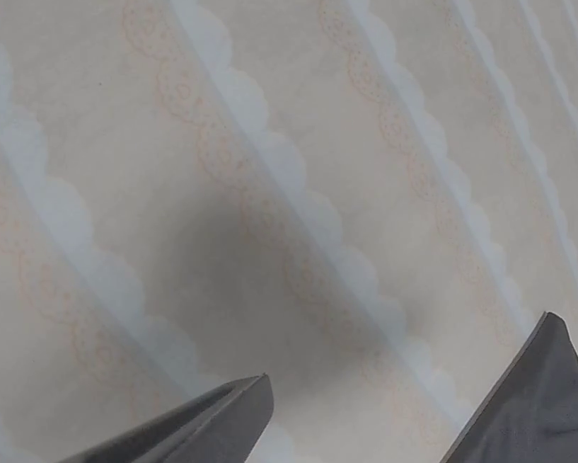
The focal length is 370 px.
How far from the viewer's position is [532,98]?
206 millimetres

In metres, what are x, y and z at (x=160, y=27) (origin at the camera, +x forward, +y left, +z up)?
(0.134, 0.054, 0.074)

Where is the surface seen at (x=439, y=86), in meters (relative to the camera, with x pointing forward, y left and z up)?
(0.179, -0.077, 0.080)

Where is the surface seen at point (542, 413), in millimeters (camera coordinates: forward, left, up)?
(193, -159, -130)

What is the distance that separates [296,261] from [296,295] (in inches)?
0.54

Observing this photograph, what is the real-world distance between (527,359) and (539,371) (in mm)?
15

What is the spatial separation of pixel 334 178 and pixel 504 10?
0.599 ft

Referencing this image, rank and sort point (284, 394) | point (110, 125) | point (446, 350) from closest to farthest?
1. point (110, 125)
2. point (284, 394)
3. point (446, 350)

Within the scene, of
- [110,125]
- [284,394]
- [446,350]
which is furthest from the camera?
[446,350]

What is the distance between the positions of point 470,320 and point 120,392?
171mm

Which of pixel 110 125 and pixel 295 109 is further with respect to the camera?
pixel 295 109

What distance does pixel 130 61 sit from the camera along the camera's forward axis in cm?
13.2

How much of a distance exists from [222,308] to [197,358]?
21mm

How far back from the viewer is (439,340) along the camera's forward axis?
179 mm

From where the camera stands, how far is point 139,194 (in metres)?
0.135

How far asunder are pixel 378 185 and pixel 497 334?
4.80 inches

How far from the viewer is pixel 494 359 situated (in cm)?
19.3

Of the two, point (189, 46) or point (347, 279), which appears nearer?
point (189, 46)

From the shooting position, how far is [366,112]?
0.540 feet

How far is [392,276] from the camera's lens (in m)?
0.169

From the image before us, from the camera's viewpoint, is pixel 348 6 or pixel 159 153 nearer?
pixel 159 153

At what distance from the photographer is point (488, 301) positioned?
19.1 centimetres

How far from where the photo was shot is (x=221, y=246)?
0.474ft
